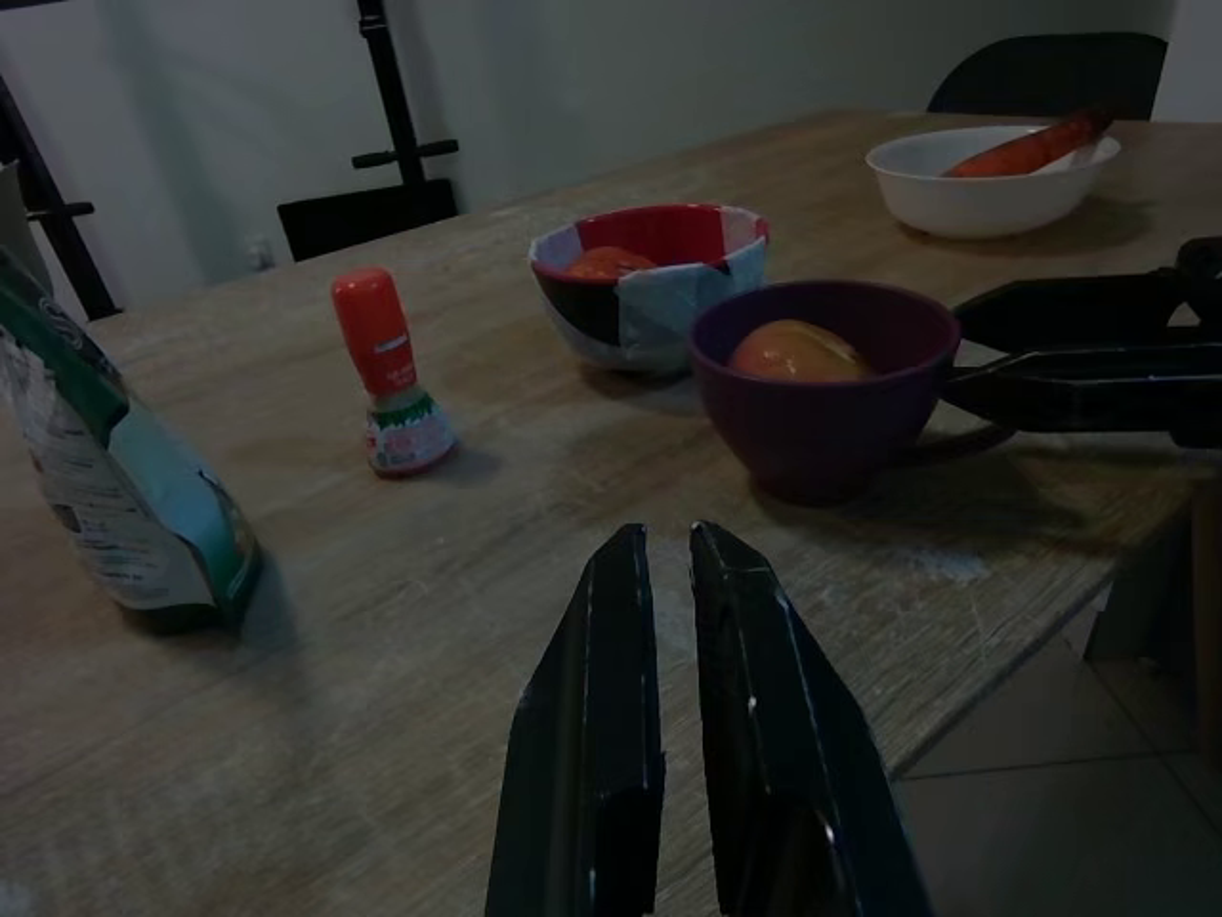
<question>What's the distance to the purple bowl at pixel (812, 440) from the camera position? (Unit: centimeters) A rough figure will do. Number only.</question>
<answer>27</answer>
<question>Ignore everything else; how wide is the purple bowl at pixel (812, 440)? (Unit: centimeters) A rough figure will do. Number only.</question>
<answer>8</answer>
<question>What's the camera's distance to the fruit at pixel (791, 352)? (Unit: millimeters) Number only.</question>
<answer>297</answer>
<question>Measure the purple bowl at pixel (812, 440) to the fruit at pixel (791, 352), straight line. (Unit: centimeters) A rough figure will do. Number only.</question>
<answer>4</answer>
